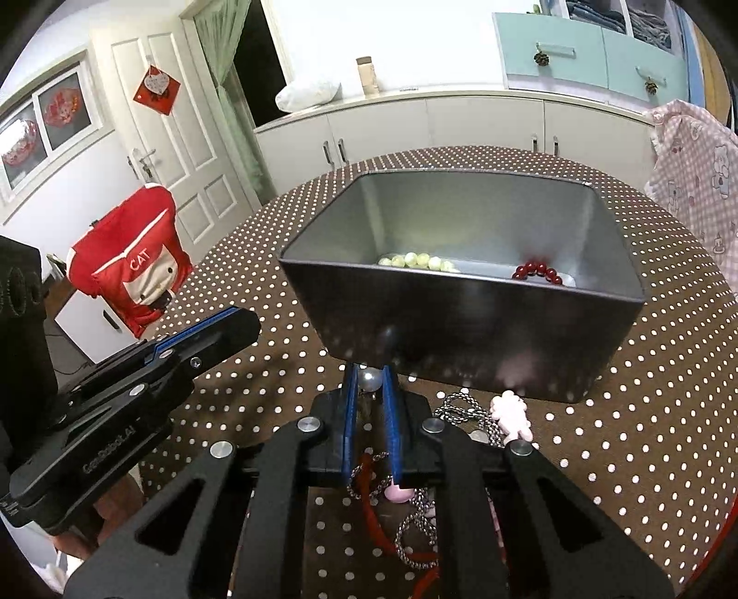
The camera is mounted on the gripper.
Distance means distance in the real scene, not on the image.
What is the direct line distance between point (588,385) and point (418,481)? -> Straight line: 8 cm.
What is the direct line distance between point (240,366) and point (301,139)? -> Straight line: 109 cm.
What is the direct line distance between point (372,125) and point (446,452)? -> Straight line: 102 cm.
